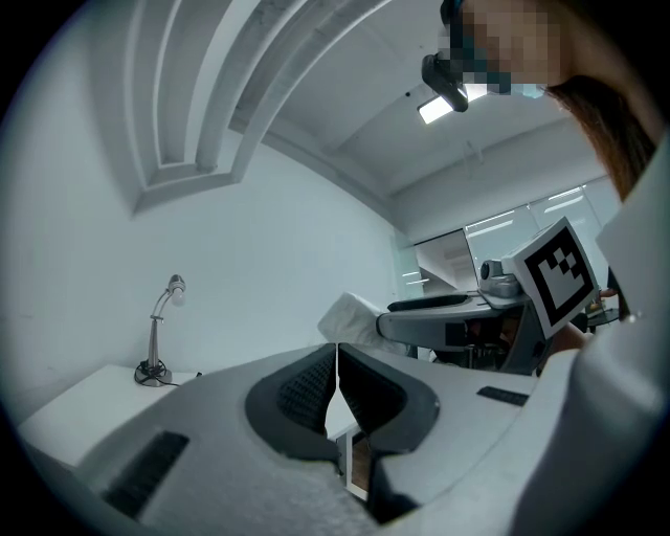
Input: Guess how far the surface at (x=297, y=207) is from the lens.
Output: 118.7 centimetres
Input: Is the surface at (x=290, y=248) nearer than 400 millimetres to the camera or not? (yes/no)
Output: No
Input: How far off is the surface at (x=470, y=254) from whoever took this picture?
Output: 196.4 centimetres
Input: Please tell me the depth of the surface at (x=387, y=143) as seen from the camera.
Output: 200.2 centimetres
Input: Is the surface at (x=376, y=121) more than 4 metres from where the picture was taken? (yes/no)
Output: No
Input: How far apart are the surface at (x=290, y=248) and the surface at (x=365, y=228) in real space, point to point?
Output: 104.5 centimetres
